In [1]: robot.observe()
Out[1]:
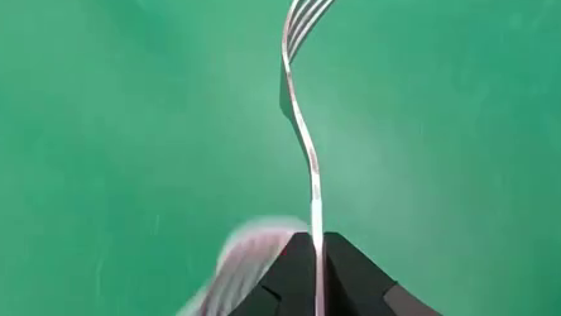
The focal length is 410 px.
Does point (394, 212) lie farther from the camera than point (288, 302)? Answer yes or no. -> Yes
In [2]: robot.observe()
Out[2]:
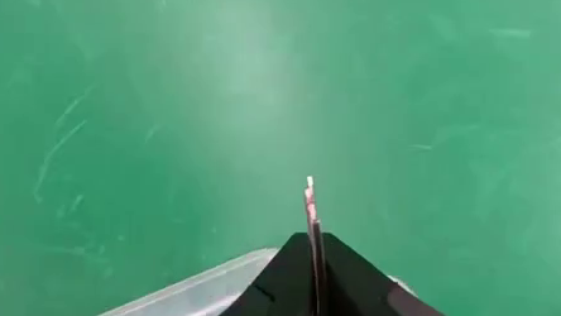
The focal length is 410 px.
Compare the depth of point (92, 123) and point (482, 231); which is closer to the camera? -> Point (92, 123)
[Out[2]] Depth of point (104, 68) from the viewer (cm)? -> Roughly 17.6 centimetres
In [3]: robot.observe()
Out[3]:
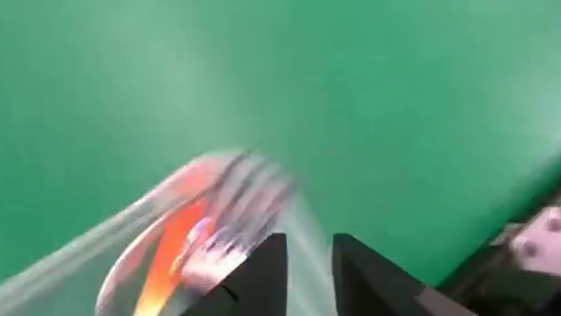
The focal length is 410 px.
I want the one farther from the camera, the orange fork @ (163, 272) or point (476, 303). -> Point (476, 303)
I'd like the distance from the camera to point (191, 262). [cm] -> Roughly 19.9 centimetres
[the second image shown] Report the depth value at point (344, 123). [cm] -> Roughly 20.9 centimetres
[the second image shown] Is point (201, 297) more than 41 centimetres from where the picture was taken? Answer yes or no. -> No
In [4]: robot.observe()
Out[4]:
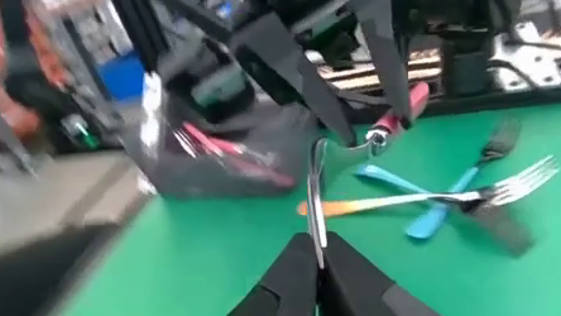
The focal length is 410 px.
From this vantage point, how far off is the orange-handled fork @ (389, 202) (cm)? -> Roughly 35.4 centimetres
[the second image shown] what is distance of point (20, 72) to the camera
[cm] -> Roughly 16.7 centimetres
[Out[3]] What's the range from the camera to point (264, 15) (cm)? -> Roughly 23.3 centimetres
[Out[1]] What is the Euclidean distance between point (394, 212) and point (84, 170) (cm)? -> Roughly 18.7 centimetres
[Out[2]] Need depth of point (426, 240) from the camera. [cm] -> Roughly 22.3 centimetres
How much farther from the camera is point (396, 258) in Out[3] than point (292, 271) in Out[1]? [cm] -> 16.4 centimetres
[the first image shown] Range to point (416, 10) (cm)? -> Roughly 25.4 centimetres
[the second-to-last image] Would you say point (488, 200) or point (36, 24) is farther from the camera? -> Point (488, 200)
